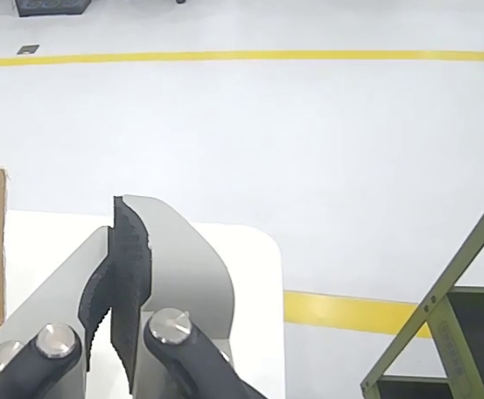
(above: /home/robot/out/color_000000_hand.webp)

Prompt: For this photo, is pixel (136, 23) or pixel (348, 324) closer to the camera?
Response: Looking at pixel (136, 23) and pixel (348, 324), the camera sits closer to pixel (348, 324).

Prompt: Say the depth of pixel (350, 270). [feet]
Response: In camera coordinates, pixel (350, 270) has a depth of 4.3 ft.

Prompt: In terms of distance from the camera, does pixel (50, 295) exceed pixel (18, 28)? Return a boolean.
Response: false

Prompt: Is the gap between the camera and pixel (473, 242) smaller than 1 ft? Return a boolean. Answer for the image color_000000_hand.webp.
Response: false

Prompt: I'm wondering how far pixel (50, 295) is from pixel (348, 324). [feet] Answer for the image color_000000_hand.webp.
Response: The distance separating pixel (348, 324) and pixel (50, 295) is roughly 3.9 ft.

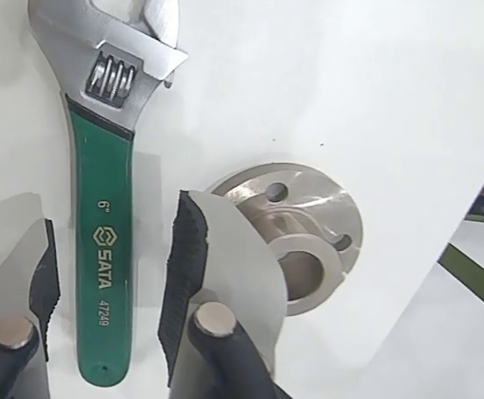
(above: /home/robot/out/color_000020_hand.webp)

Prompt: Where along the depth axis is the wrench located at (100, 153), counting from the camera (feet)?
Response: From where the picture was taken, the wrench located at (100, 153) is about 0.4 ft away.

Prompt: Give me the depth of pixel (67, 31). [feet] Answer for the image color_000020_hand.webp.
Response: The z-distance from the camera to pixel (67, 31) is 0.3 ft.

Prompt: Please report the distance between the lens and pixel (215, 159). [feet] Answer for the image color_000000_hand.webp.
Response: The camera is separated from pixel (215, 159) by 5.4 ft.

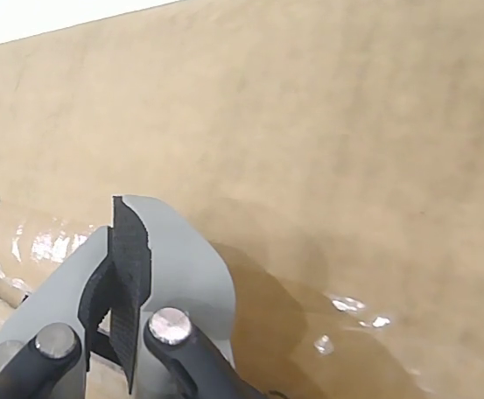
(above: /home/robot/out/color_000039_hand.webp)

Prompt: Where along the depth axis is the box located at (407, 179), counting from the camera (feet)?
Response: The image puts the box located at (407, 179) at a depth of 0.3 ft.

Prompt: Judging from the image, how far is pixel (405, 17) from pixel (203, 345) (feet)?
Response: From pixel (405, 17) to pixel (203, 345) it is 0.3 ft.

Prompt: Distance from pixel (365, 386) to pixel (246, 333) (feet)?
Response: The 3D distance between pixel (246, 333) and pixel (365, 386) comes to 0.1 ft.

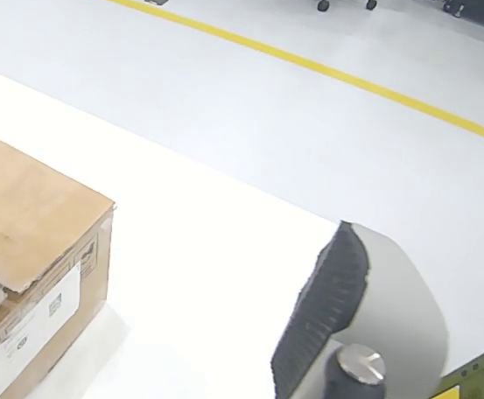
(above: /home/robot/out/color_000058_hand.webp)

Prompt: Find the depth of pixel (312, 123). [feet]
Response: Pixel (312, 123) appears at a camera distance of 6.4 ft.

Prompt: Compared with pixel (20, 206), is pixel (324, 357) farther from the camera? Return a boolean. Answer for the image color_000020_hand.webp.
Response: true

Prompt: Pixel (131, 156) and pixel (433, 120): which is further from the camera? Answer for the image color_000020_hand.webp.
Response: Between pixel (131, 156) and pixel (433, 120), the object deeper in the scene is pixel (433, 120).

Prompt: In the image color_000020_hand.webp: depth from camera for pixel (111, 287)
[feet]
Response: The depth of pixel (111, 287) is 0.5 ft.

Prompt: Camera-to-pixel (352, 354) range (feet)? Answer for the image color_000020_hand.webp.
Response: Relative to the camera, pixel (352, 354) sits at a depth of 0.6 ft.

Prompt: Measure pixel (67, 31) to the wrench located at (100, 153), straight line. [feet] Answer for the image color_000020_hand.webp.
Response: A straight line from pixel (67, 31) to the wrench located at (100, 153) would be 0.1 ft long.

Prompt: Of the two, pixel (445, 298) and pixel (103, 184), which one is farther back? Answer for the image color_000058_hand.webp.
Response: Between pixel (445, 298) and pixel (103, 184), the greater distance from the camera belongs to pixel (445, 298).

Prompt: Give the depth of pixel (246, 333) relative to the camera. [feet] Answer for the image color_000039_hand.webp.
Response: Along the camera's viewing axis, pixel (246, 333) is 0.3 ft out.

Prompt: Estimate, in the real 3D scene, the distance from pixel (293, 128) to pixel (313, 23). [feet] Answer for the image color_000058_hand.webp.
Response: The segment joining pixel (293, 128) and pixel (313, 23) has a length of 3.6 ft.

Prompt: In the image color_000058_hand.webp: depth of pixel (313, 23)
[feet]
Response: The distance from the camera to pixel (313, 23) is 8.8 ft.

